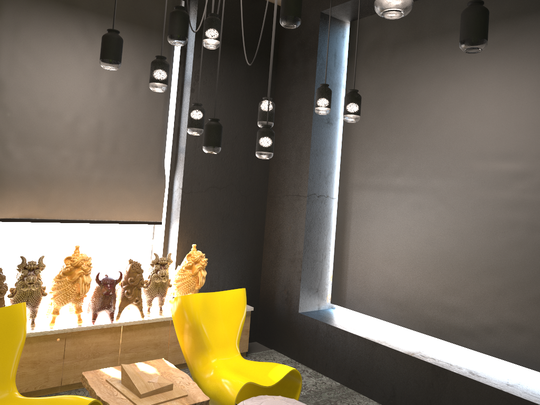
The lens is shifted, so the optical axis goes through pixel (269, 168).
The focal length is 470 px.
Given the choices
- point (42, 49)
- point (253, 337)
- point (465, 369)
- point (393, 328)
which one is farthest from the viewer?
point (253, 337)

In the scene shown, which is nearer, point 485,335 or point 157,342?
point 485,335

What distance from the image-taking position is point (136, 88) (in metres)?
4.69

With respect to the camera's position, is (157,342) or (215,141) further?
(157,342)

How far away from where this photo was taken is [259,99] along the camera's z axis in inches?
211

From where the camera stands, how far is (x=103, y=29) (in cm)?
449

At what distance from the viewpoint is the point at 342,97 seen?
17.1 ft

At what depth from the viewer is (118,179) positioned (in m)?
4.58

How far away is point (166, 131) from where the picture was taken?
493cm

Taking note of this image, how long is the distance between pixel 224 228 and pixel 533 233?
9.65 ft

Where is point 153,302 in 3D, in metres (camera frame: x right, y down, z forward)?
(-1.15, 1.33, 4.62)

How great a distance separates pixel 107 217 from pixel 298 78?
2.49m

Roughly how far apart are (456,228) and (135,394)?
112 inches

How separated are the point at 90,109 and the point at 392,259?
10.6 ft

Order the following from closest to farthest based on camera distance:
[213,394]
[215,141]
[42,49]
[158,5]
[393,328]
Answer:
1. [215,141]
2. [213,394]
3. [42,49]
4. [393,328]
5. [158,5]

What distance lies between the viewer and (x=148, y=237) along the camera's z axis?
200 inches

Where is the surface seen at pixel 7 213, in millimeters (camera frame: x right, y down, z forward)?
(-2252, 382, 3995)

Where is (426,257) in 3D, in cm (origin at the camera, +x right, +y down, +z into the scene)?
(141, 80, 422)

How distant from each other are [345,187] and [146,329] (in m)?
2.46

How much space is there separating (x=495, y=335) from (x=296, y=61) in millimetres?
3313

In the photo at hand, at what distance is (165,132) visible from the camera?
4.93 metres

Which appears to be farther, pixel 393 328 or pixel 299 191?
pixel 299 191

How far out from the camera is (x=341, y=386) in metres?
4.26
